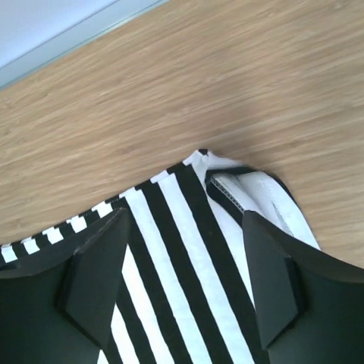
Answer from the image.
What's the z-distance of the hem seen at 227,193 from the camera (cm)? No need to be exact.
24 centimetres

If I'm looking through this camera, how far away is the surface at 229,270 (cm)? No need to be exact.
26 centimetres

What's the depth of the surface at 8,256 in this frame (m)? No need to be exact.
0.36 metres

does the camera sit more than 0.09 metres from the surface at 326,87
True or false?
true

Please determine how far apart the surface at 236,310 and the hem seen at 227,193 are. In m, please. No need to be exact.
0.10 metres

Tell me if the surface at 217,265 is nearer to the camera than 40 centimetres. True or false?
true

